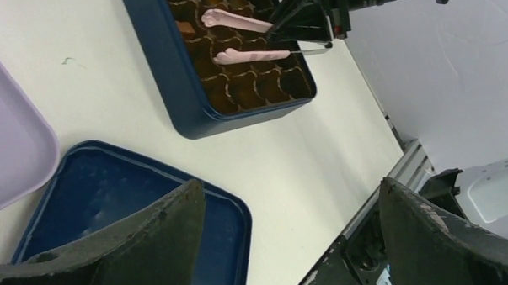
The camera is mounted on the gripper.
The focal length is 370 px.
(1) Give the horizontal offset in the image from the fingertips to the tray seen at <109, 181>.
Solution: left by 6.0 inches
(2) please estimate depth for the tray seen at <109, 181>
Solution: 11.9 inches
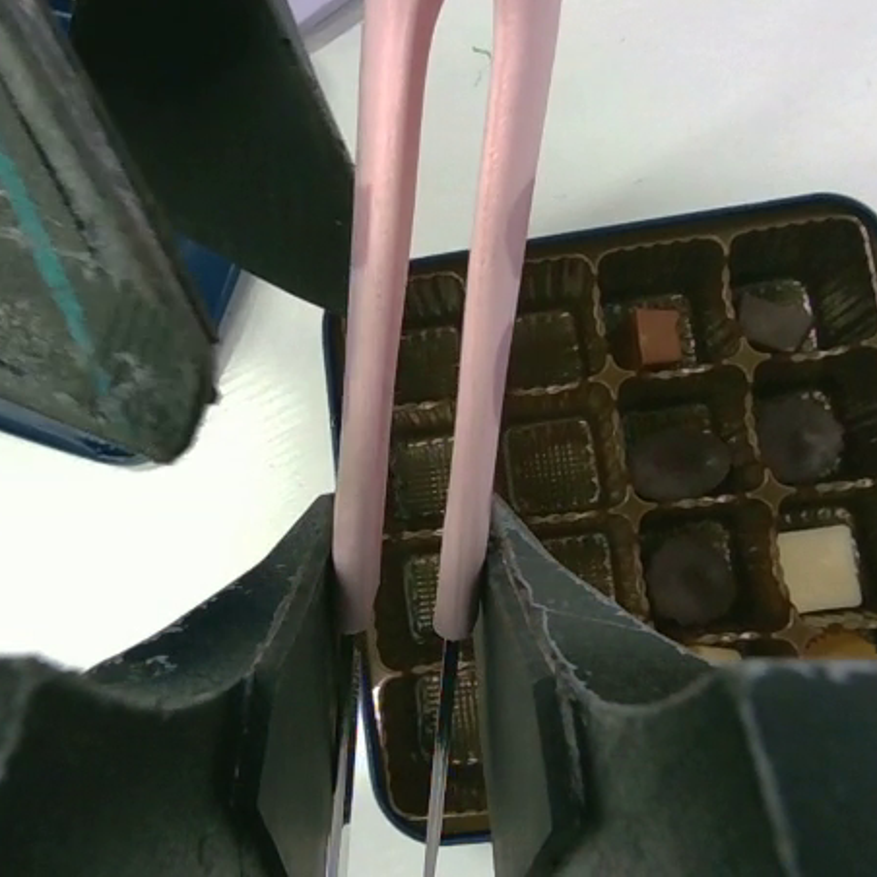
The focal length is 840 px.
(3) Give the horizontal offset in the image from the fingertips to the chocolate seen at <800, 431>.
Solution: right by 5.2 inches
(4) please estimate depth for the chocolate seen at <800, 431>
Solution: 11.3 inches
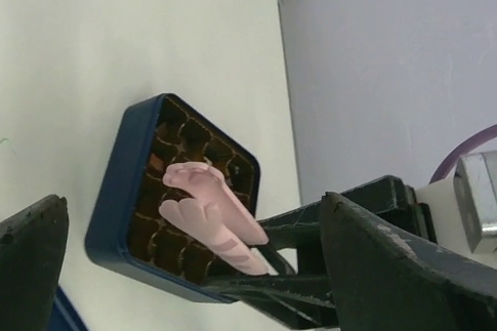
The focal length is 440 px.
(5) Give the horizontal offset in the image from the fingertips to the tray seen at <165, 135>.
Solution: left by 1.3 inches
(6) please estimate depth for the tray seen at <165, 135>
Solution: 18.9 inches
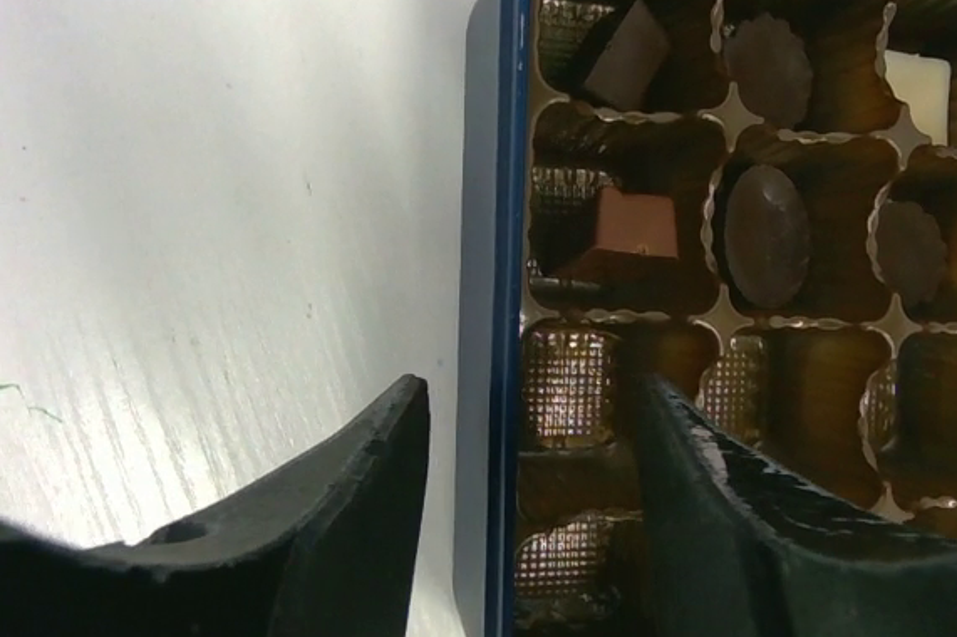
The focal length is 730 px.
(7) Give the horizontal offset in the image from the fingertips to the chocolate seen at <768, 225>.
Solution: right by 2.4 inches
(8) please estimate depth for the chocolate seen at <768, 225>
Solution: 7.3 inches
